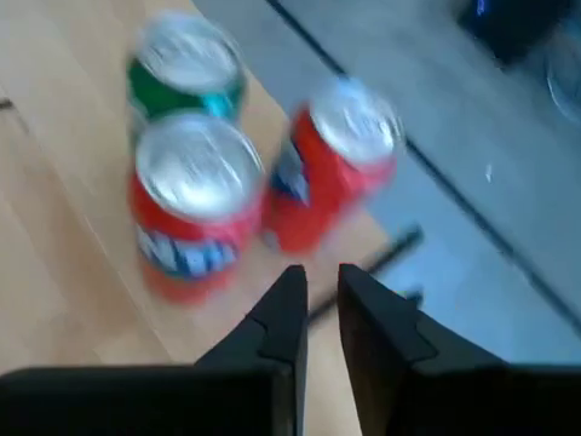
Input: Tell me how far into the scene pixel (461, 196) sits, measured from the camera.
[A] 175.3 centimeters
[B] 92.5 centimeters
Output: [A] 175.3 centimeters
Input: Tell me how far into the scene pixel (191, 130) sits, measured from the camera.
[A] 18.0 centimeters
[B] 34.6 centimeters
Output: [A] 18.0 centimeters
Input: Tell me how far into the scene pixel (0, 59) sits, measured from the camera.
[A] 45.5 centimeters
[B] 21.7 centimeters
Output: [A] 45.5 centimeters
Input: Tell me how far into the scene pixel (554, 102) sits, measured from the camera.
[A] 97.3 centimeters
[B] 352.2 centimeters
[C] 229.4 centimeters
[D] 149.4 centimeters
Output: [C] 229.4 centimeters
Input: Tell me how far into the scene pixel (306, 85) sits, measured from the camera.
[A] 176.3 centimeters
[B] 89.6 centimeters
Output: [A] 176.3 centimeters
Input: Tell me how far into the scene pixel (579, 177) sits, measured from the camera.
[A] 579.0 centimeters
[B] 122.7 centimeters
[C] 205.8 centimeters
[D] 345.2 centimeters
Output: [C] 205.8 centimeters
